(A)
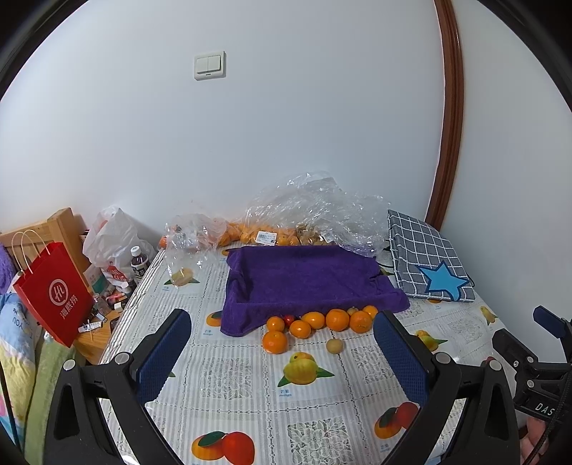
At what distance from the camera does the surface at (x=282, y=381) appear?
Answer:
28.3 cm, roughly.
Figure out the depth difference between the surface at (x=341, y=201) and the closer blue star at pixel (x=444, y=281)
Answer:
It's 14.3 cm farther away.
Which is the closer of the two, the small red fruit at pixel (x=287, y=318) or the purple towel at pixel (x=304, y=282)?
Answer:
That would be the small red fruit.
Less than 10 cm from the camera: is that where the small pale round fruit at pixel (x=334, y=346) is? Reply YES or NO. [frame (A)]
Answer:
NO
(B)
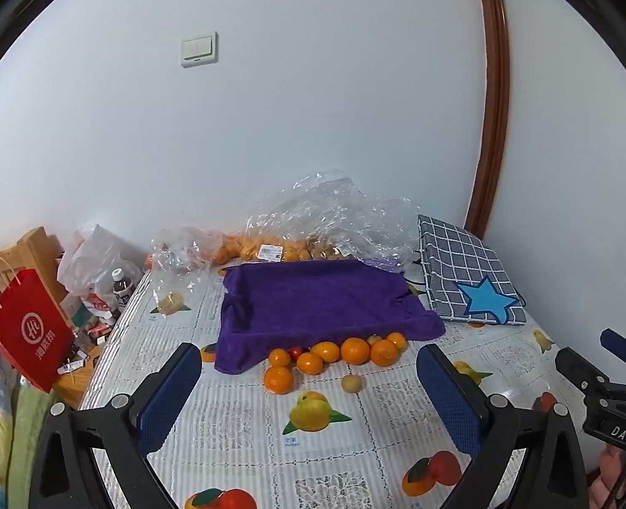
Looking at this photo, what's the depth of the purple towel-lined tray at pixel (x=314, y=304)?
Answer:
47.8 cm, roughly.
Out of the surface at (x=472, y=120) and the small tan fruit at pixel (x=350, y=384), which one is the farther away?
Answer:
Farther: the surface at (x=472, y=120)
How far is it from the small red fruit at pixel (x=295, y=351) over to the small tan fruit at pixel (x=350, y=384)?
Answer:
~9.5 cm
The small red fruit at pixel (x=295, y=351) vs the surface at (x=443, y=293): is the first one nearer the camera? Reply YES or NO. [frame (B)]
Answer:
YES
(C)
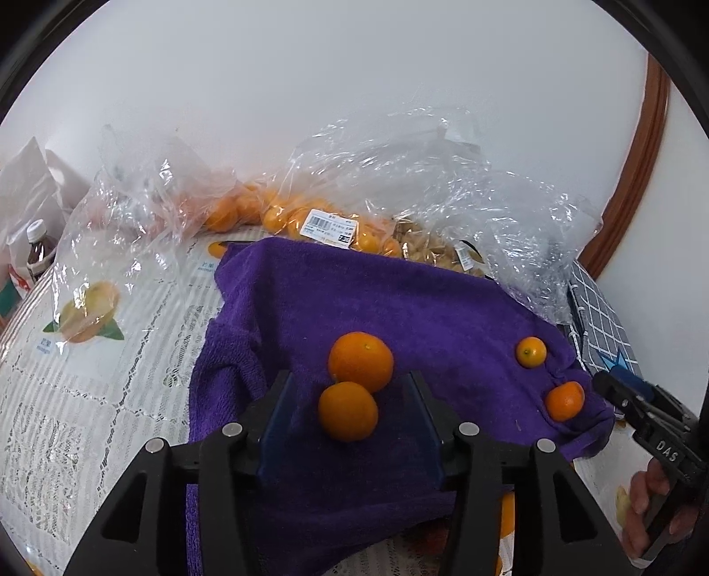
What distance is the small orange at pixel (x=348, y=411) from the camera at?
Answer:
12.9 cm from the camera.
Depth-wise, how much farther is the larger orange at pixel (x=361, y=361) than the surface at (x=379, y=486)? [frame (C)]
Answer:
by 3.2 cm
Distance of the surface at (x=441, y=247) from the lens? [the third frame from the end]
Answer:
The depth is 55.8 cm.
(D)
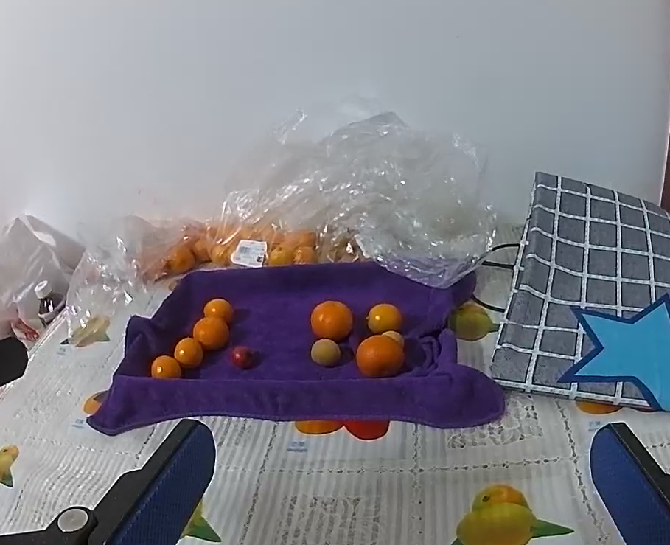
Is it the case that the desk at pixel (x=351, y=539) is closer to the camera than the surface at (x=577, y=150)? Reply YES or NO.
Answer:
YES
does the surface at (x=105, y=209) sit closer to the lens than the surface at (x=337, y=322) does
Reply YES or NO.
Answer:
NO
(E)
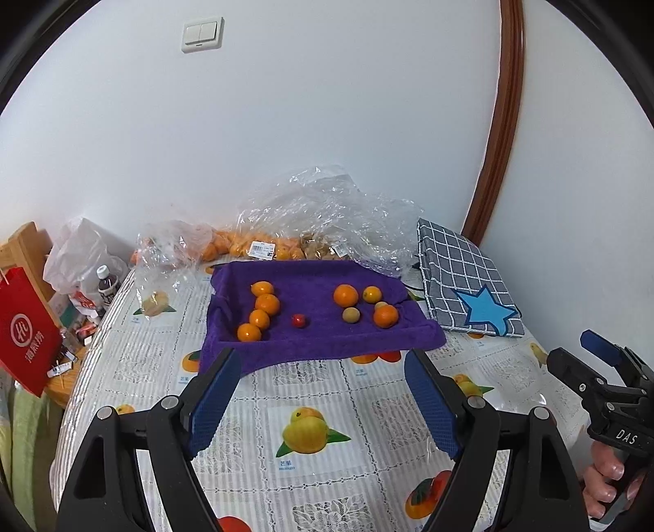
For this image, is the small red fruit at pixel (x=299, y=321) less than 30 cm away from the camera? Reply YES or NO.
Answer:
NO
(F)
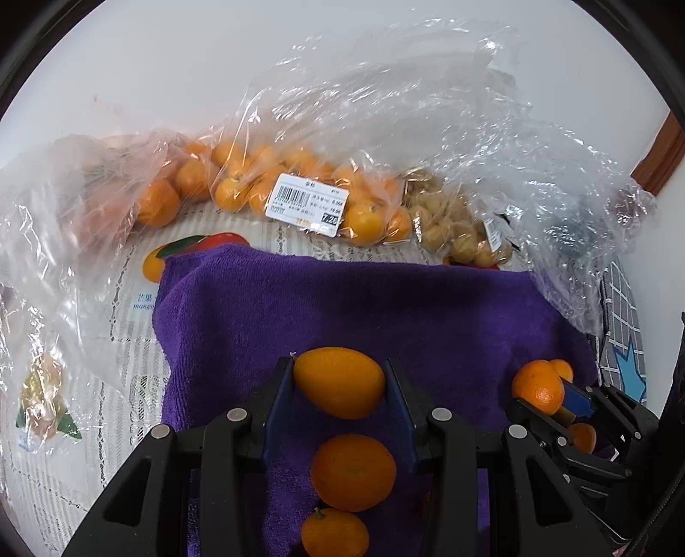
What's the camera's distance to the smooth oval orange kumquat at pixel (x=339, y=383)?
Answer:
It's about 10.1 cm away.
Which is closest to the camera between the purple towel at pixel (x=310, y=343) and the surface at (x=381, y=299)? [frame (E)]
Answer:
Closer: the purple towel at pixel (x=310, y=343)
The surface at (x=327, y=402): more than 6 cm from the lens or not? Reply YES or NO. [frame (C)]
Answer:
YES
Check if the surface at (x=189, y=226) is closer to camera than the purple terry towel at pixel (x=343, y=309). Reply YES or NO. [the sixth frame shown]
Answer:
NO
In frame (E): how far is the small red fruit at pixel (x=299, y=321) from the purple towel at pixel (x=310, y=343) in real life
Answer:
Best guess: 6.1 cm.
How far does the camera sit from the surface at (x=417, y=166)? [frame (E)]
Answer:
It's roughly 59.2 cm from the lens.
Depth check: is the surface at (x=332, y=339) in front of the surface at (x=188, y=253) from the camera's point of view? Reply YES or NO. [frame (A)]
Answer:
YES
